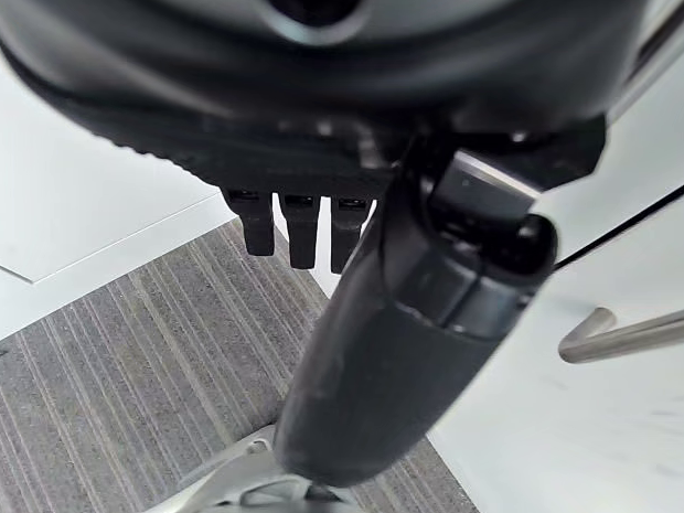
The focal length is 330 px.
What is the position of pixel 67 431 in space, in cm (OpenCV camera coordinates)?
(-44.3, 28.4, 54.4)

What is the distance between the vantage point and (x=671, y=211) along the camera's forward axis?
0.094 metres

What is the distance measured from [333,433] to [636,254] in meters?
0.115

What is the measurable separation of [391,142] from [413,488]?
64.0cm

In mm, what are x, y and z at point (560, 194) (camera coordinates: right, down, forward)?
(81, -23, 121)

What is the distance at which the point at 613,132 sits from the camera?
9.7 cm

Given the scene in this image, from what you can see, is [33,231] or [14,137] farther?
[33,231]

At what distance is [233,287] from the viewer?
2.153 ft

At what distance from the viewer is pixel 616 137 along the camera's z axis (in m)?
0.097

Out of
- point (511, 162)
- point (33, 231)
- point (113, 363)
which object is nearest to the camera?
point (511, 162)

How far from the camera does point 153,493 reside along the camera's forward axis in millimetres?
521

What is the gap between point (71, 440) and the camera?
0.539 metres

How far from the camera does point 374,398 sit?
0.060 meters

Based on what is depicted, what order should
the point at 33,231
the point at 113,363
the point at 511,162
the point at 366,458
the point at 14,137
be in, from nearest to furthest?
1. the point at 511,162
2. the point at 366,458
3. the point at 14,137
4. the point at 33,231
5. the point at 113,363

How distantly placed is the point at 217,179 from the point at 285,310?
588 mm

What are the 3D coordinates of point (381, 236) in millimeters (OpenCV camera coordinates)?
(6, -3, 54)

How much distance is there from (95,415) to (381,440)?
679mm

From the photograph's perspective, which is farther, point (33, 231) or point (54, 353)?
point (54, 353)

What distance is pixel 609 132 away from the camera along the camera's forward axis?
0.097 meters

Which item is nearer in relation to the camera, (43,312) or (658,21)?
(658,21)

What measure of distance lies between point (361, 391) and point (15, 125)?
48.0cm

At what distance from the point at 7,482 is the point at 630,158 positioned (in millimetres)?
830

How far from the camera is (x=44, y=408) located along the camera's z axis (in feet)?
1.817
